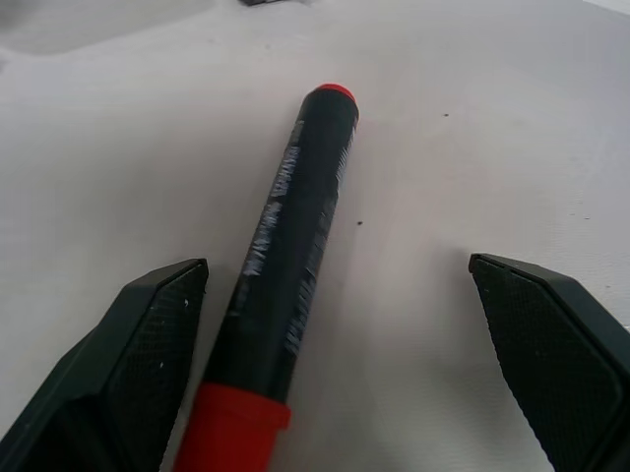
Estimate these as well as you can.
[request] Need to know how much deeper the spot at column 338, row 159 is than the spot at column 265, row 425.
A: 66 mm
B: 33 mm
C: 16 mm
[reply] B
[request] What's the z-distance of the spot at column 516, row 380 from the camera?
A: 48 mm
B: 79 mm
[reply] B
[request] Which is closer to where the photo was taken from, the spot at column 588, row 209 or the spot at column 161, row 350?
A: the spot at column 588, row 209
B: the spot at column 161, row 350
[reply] B
